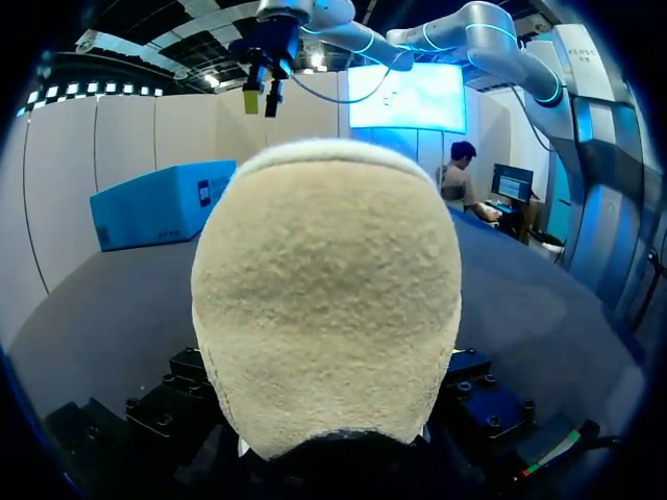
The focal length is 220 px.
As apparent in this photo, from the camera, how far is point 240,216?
42 mm

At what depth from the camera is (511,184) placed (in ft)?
5.653

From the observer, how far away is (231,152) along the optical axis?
223.1cm

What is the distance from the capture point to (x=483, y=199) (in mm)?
2134

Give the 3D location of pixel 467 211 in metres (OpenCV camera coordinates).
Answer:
(1.169, -0.373, 1.618)

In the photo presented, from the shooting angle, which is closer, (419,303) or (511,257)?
(419,303)

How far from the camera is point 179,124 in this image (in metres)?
1.738

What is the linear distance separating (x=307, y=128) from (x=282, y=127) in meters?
0.283

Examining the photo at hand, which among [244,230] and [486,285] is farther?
[486,285]

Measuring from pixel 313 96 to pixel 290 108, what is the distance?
0.930 feet

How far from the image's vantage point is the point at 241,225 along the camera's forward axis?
0.138 feet

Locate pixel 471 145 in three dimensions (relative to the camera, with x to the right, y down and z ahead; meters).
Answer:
(1.221, -0.960, 1.464)

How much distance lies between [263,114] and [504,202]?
2.942 meters

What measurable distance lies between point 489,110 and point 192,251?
3.013 m

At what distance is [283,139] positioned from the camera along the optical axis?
2.122m

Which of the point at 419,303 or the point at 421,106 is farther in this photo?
the point at 421,106

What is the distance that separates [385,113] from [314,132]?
2.604 ft

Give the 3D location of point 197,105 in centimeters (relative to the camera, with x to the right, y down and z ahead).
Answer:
(-159.6, -178.0, 180.5)

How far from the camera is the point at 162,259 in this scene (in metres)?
0.274

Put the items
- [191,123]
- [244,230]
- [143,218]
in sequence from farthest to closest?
[191,123] → [143,218] → [244,230]

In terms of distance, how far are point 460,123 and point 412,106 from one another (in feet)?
1.422

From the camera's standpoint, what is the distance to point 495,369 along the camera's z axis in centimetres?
10.8

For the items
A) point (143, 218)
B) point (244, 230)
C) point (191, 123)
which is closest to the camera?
point (244, 230)
